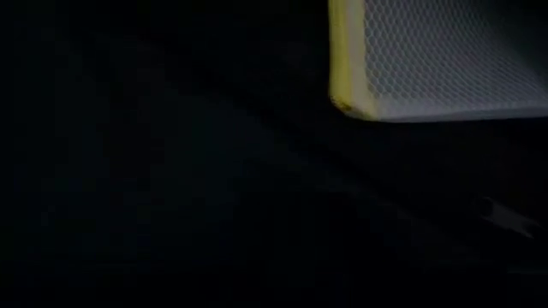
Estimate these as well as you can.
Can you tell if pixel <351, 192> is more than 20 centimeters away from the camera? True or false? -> False.
